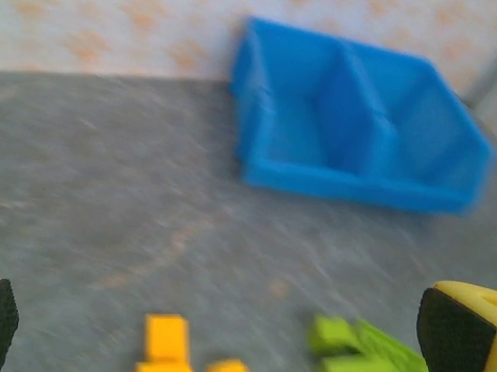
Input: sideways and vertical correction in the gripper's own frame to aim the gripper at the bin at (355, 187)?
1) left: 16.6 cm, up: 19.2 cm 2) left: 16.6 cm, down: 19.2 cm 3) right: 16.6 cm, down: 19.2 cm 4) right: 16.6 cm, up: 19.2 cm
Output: 3
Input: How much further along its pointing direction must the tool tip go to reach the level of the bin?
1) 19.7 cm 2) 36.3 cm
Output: 2
